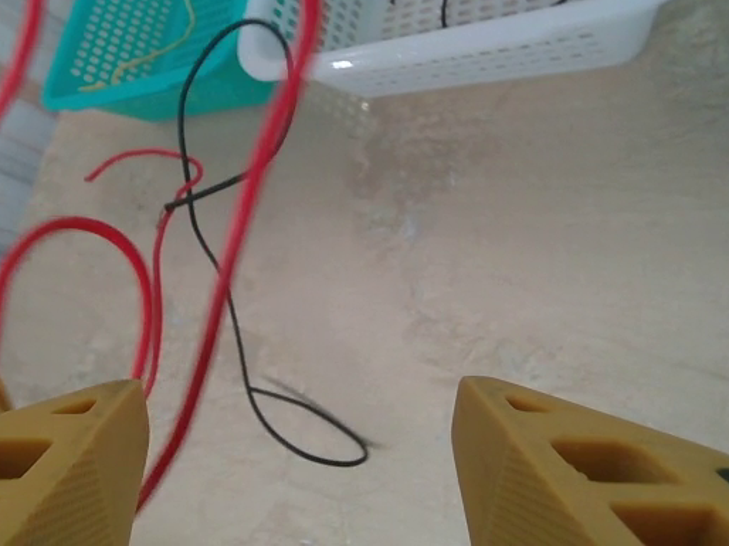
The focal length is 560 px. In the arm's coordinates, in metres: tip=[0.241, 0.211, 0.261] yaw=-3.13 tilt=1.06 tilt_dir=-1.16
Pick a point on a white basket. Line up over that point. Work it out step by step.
White basket: at (382, 48)
Spot straight below the gripper: (590, 456)
Gap right in the image ≈ -0.044 m
Gap up in the image ≈ 0.201 m
Image right, in the arm's axes = (cos(yaw), sin(yaw)) = (cos(-3.13), sin(-3.13)) = (-1.000, -0.012)
Image up, in the arm's axes = (-sin(yaw), cos(yaw)) = (0.012, -1.000)
Move = gap right * image right + gap up * image up = -0.044 * (-1.000, -0.012) + 0.201 * (0.012, -1.000) = (0.046, -0.200) m
New position = tip + move = (0.241, 0.211) + (0.046, -0.200) = (0.287, 0.011) m
Distance to move = sqrt(0.046^2 + (-0.200)^2) = 0.205 m
Already lined up (within 0.02 m)? 0.205 >= 0.02, so no
